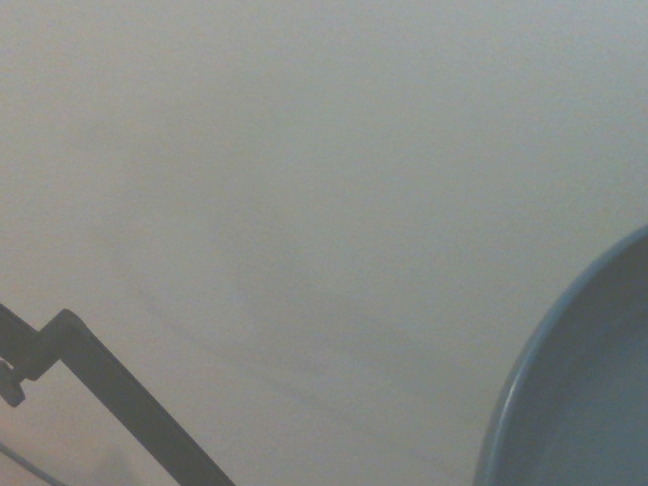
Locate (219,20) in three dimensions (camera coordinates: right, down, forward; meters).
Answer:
(-0.087, -0.186, 0.639)

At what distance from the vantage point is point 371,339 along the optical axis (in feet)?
2.320

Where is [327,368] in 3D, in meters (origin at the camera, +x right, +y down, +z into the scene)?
(0.003, 0.117, 0.701)

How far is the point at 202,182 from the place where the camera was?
0.646 m

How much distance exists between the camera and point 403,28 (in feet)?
2.248

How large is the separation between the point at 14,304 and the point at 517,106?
19.03 inches

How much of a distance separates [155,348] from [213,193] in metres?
0.146

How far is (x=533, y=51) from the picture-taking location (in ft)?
2.377

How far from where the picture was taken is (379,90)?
0.680m

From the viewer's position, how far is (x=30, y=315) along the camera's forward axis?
0.627 m

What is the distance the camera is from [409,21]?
687 mm

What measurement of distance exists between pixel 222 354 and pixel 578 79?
16.85 inches

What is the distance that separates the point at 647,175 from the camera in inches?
29.88

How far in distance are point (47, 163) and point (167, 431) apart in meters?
0.243

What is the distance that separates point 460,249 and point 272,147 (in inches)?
8.07

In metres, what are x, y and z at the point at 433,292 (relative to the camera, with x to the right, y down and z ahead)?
(0.103, 0.047, 0.715)

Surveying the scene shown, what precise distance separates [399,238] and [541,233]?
0.474 feet

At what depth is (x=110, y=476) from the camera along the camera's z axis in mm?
681
